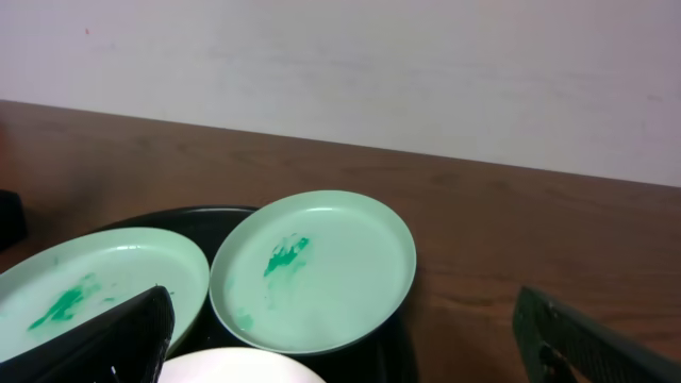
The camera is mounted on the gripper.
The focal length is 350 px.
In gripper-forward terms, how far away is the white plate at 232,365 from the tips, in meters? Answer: 0.09m.
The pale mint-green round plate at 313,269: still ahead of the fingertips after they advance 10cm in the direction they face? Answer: Yep.
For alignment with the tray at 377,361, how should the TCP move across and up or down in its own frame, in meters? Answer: Right by 0.03m / down by 0.15m.
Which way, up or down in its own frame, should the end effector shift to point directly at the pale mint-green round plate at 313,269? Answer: Down.
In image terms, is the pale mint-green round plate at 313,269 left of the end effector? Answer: Yep.
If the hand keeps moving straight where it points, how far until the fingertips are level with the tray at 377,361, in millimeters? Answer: 107mm.
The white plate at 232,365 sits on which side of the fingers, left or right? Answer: Left.
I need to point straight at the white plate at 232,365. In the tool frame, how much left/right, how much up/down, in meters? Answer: Left by 0.07m / down by 0.14m.
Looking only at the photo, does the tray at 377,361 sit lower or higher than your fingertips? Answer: Lower.
